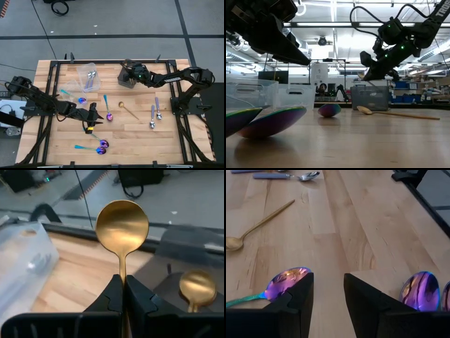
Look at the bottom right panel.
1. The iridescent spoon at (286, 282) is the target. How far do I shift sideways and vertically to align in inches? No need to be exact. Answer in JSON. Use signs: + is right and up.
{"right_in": -2, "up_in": -1}
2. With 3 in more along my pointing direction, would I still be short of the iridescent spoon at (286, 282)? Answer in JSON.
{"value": false}
